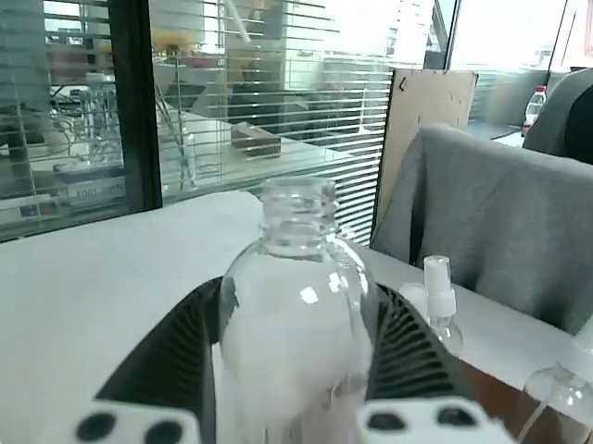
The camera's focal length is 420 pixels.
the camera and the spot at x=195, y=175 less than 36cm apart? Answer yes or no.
No.
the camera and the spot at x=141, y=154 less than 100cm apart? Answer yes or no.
Yes.
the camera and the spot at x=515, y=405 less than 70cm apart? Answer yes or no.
Yes.
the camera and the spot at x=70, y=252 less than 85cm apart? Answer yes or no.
Yes.
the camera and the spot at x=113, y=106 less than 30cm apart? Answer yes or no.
No.
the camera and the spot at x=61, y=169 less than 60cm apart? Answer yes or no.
No.
